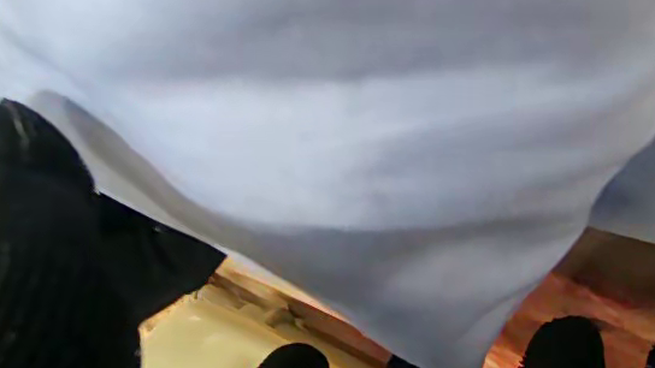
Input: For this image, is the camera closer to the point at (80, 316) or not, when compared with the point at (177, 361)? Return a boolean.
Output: true
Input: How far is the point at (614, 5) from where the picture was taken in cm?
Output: 6.0 centimeters
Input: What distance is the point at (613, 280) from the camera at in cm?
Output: 14.0 centimeters
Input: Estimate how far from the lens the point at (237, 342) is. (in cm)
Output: 24.8 centimeters
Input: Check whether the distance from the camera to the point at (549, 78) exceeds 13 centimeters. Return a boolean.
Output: false
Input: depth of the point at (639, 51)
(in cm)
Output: 6.3 centimeters
